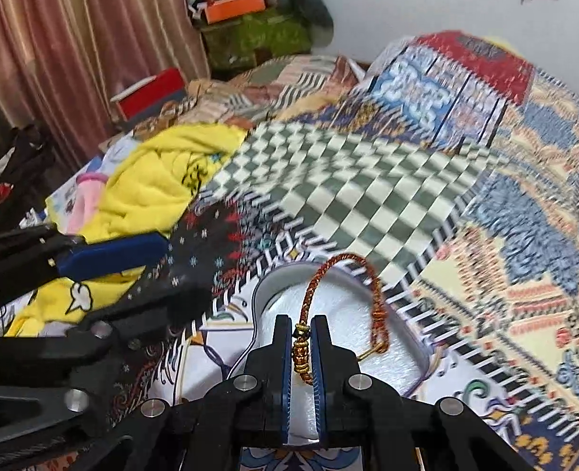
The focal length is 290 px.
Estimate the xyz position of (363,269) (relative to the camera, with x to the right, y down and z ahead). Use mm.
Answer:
(43, 19, 167)

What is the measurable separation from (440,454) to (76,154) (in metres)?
1.812

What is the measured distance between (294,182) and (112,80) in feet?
5.351

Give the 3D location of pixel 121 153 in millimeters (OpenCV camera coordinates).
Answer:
(-429, -216, 649)

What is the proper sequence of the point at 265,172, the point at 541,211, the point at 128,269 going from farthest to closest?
the point at 265,172
the point at 541,211
the point at 128,269

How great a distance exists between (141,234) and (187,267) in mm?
92

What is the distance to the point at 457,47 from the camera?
0.416m

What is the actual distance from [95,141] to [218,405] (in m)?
1.718

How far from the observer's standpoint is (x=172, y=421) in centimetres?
6.0

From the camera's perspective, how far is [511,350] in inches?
4.91

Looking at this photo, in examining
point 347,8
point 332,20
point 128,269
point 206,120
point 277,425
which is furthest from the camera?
point 332,20

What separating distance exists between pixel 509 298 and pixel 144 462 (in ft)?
0.633

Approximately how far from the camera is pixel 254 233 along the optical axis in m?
0.217

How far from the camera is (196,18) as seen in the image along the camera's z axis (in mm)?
1201

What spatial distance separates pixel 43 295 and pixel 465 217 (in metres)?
0.534

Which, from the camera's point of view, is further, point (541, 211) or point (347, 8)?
point (347, 8)

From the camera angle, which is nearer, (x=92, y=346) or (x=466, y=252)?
(x=92, y=346)

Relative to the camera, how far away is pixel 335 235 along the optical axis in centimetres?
20.4

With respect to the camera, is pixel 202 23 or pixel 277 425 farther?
pixel 202 23

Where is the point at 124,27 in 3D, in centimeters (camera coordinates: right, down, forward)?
(-89.5, -114.5, 111.9)

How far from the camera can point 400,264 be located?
0.597ft

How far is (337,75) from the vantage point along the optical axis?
80.6 centimetres

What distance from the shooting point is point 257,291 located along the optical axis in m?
0.159
